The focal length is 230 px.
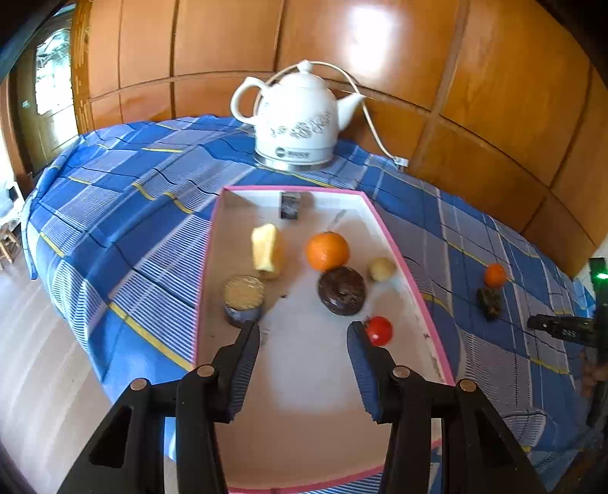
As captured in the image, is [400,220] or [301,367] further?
[400,220]

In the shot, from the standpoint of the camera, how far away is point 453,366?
0.543ft

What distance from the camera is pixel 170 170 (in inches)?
12.56

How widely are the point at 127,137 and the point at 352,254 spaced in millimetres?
703

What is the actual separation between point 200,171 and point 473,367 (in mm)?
463

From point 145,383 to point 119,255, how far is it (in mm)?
198

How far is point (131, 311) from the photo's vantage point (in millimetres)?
171

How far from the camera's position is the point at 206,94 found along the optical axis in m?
0.506

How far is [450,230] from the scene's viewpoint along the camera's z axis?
1.126 ft

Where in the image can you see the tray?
(414, 281)

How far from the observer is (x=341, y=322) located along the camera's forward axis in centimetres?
19.9

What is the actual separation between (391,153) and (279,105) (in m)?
0.298

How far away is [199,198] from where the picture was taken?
0.964 feet

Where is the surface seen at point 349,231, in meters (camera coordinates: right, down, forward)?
(0.058, -0.041, 0.280)

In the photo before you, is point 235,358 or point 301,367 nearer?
point 235,358

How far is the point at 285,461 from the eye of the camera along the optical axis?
0.117m

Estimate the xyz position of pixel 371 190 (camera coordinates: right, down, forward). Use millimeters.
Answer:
(113, -122, 357)
